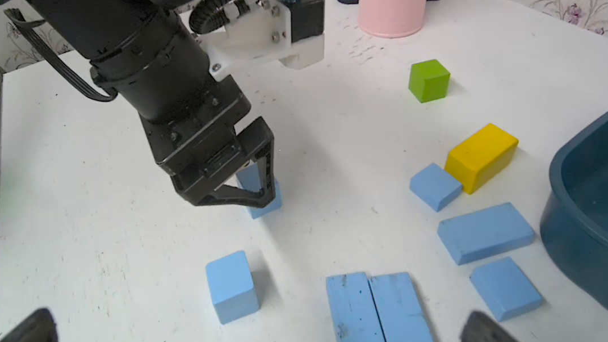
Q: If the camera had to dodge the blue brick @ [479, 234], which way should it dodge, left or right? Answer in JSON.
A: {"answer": "left"}
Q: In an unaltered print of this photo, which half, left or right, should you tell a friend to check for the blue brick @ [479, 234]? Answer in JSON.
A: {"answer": "right"}
